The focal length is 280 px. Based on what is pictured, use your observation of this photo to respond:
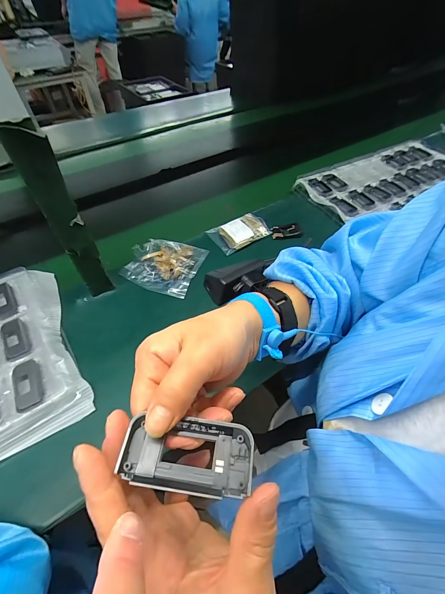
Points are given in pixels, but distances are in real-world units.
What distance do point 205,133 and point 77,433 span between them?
1040 mm

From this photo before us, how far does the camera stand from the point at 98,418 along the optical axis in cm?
40.3

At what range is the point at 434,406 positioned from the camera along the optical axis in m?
0.206

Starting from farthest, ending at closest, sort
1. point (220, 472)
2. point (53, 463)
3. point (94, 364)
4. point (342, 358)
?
point (94, 364)
point (53, 463)
point (342, 358)
point (220, 472)

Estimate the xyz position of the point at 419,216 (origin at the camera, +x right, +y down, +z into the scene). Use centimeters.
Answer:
(18.4, -7.6, 25.9)

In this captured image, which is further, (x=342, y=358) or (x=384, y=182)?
(x=384, y=182)

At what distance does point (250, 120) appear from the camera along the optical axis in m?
1.123

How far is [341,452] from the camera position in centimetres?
23.4

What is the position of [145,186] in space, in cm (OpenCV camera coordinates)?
(-22.3, -32.0, 80.3)

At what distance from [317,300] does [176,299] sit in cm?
31.0

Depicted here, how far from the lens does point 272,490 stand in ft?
0.476

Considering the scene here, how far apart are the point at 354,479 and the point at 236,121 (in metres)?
1.252

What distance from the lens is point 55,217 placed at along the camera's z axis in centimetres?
40.6

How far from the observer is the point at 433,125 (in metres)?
1.207

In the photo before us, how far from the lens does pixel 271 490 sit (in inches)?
5.71

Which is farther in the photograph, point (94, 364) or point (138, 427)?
point (94, 364)

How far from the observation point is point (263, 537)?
142 mm

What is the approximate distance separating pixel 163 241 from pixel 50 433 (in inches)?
15.28

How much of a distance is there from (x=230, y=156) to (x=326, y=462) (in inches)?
37.08

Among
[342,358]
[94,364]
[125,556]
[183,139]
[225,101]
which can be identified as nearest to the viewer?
[125,556]

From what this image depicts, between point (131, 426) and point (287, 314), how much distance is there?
165mm

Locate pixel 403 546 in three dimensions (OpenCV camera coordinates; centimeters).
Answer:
(11.7, 16.1, 17.9)

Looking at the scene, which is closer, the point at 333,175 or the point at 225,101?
the point at 333,175
